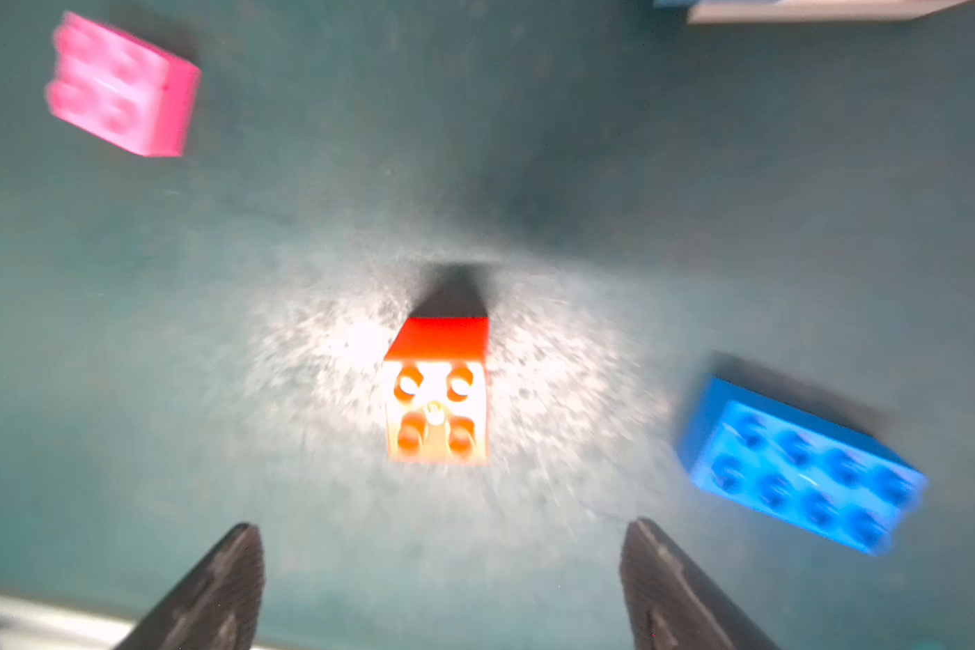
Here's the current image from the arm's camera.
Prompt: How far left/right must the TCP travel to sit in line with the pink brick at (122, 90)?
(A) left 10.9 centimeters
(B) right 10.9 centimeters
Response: A

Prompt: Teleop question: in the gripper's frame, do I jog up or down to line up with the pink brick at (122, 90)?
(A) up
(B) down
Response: A

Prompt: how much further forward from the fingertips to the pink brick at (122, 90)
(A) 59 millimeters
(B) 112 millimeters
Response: B

